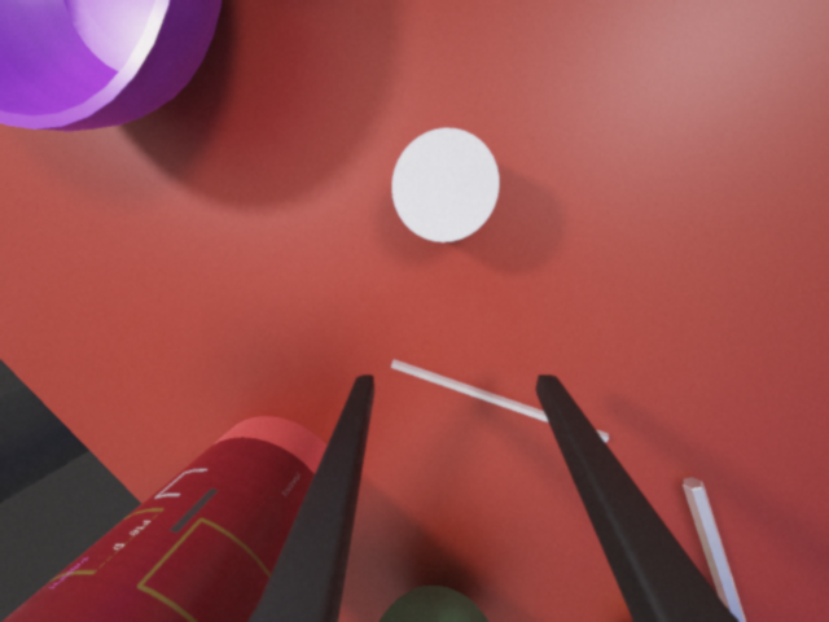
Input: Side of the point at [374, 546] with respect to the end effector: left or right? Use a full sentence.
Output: From the hand's current position, the point at [374, 546] is to the left.
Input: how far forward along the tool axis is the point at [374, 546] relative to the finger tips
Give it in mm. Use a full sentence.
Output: The gripper's remaining advance to be level with the point at [374, 546] is 8 millimeters.
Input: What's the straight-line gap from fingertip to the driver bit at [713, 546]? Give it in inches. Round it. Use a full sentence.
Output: The driver bit at [713, 546] sits 5 inches from the gripper's fingertips.
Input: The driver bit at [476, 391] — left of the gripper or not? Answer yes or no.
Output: No
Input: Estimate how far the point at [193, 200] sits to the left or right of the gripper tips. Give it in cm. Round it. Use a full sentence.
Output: The lateral shift required before the jaws line up with the point at [193, 200] is 10 centimeters to the left.
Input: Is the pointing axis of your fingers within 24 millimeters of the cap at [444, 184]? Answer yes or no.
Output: No
